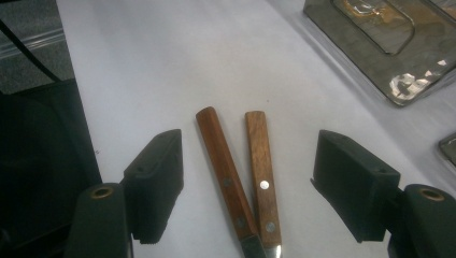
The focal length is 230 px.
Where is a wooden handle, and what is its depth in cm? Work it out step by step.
Pixel: (268, 224)
Endpoints: (253, 180), (272, 178)
Size in pixels = √((272 − 253)² + (180 − 178)²) = 19 px
Real size ≈ 1.3 cm
Distance from the camera = focal length × real size / size in pixels = 230 × 1.3 / 19 = 15.7 cm
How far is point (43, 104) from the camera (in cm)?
22.8
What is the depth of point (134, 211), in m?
0.068
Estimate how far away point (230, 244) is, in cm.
15.1
